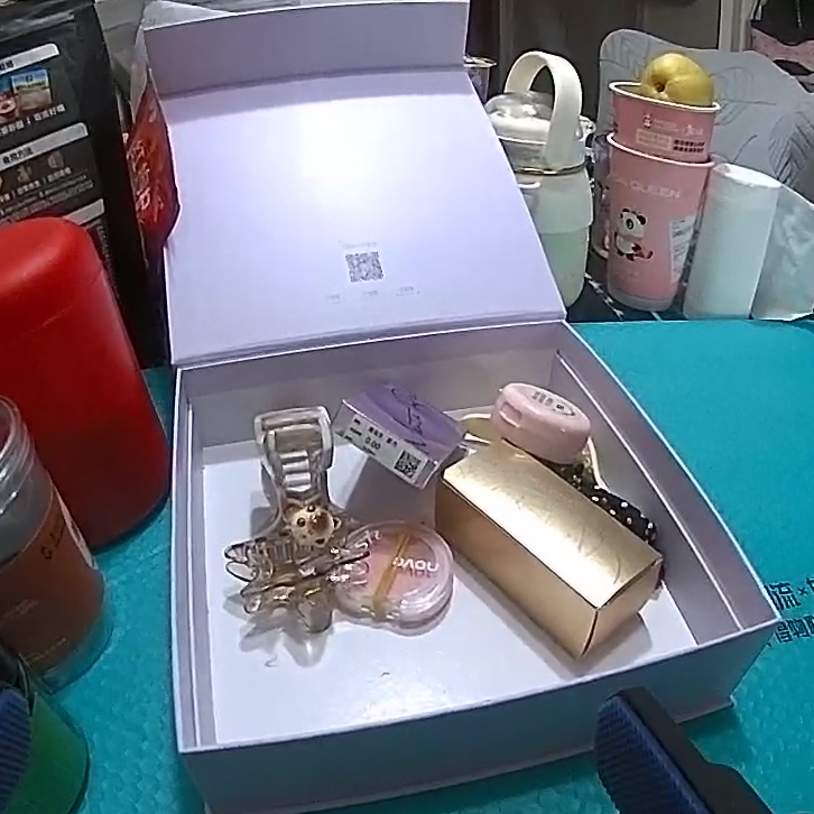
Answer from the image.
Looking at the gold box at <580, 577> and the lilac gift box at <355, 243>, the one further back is the lilac gift box.
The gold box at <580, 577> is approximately 6 cm in width.
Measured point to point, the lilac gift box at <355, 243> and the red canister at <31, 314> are 19 cm apart.
